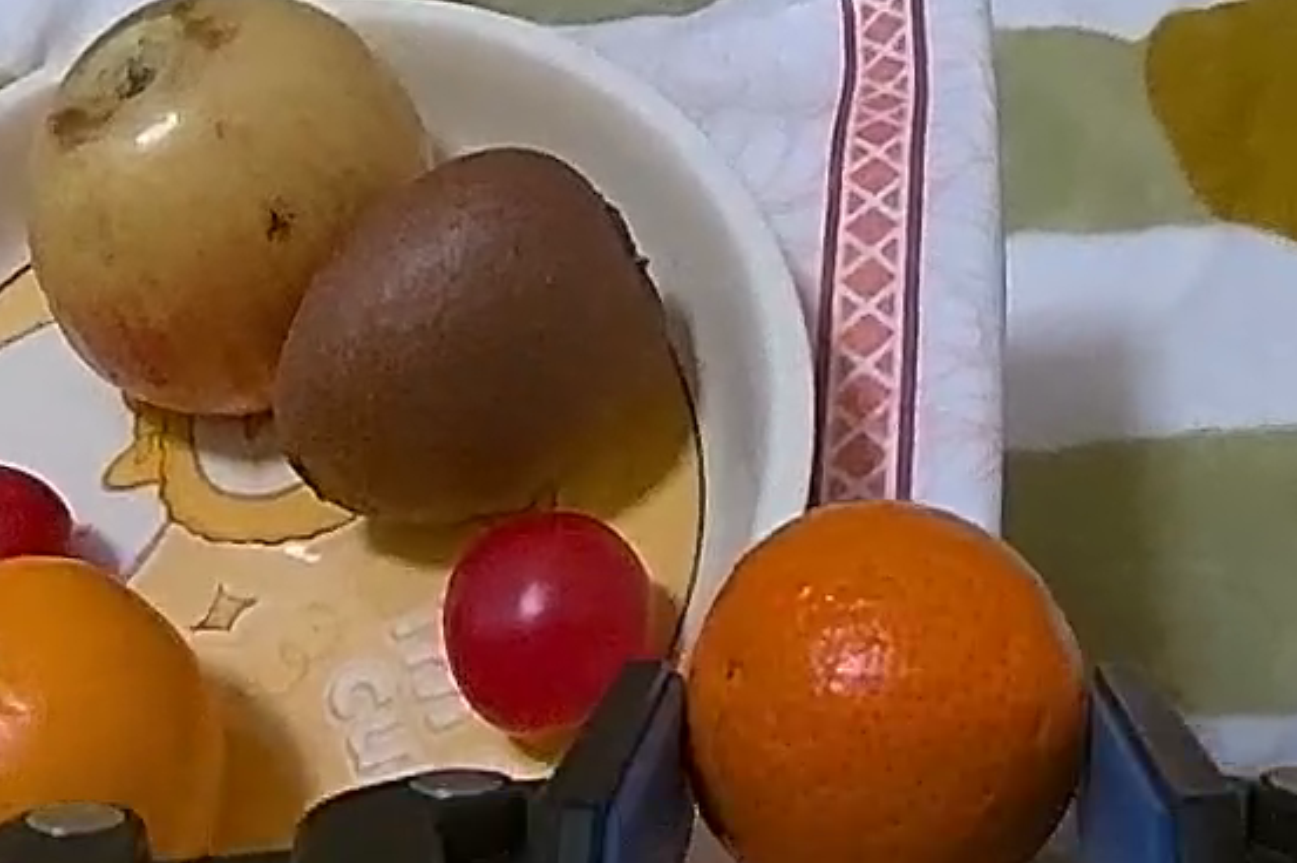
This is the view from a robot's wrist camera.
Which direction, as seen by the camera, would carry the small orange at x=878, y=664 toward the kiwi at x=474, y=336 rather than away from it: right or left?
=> Left.
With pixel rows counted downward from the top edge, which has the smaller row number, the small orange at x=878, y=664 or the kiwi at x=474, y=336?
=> The kiwi.
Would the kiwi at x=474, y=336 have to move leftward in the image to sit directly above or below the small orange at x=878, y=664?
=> No.
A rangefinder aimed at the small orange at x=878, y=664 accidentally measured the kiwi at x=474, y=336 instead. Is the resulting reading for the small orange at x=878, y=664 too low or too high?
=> Too high.
